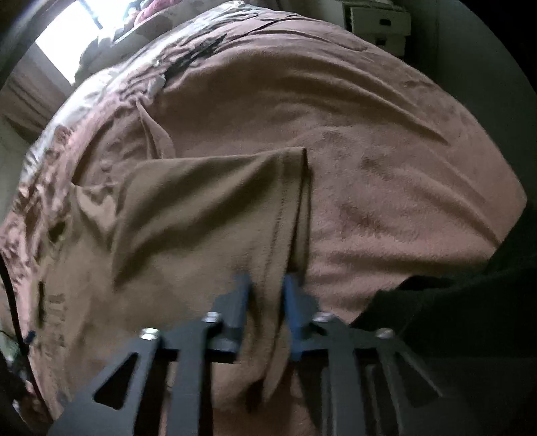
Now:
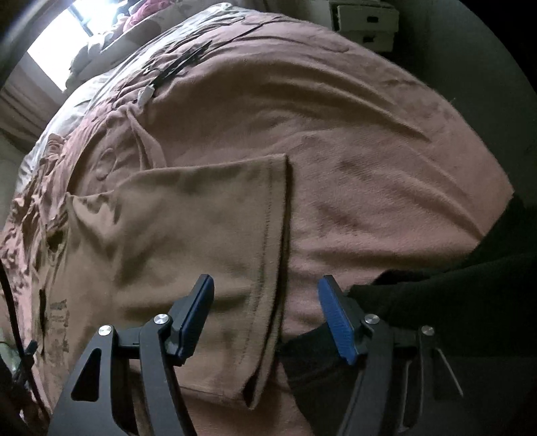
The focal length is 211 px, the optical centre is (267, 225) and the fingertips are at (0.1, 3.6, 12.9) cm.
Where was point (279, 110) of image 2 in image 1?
[299, 104]
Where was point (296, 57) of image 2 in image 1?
[316, 52]
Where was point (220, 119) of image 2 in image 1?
[236, 110]
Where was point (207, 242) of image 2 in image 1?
[214, 238]
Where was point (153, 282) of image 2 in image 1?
[157, 278]
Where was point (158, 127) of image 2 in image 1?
[169, 118]
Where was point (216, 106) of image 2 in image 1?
[232, 97]
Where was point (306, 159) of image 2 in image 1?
[328, 154]
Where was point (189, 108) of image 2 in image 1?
[202, 99]
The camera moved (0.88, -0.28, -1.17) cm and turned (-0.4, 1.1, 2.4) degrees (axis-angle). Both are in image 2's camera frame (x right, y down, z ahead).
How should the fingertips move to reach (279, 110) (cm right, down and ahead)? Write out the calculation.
Match in image 1: (299, 104)
Lens distortion: too large to triangulate
Depth by eye ≈ 17.3 cm
Right of the camera ≈ 1.1 cm
Down from the camera ≈ -10.5 cm
Offset = (right, down, depth) − fingertips = (1.1, -10.5, 17.3) − (0.1, 3.6, 12.9) = (1.0, -14.1, 4.4) cm
Between the fingers? no
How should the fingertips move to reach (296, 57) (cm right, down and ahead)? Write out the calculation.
Match in image 1: (316, 52)
Lens distortion: too large to triangulate
Depth by eye ≈ 16.7 cm
Right of the camera ≈ 3.1 cm
Down from the camera ≈ -17.6 cm
Offset = (right, down, depth) − fingertips = (3.1, -17.6, 16.7) − (0.1, 3.6, 12.9) = (3.0, -21.2, 3.8) cm
Between the fingers? no
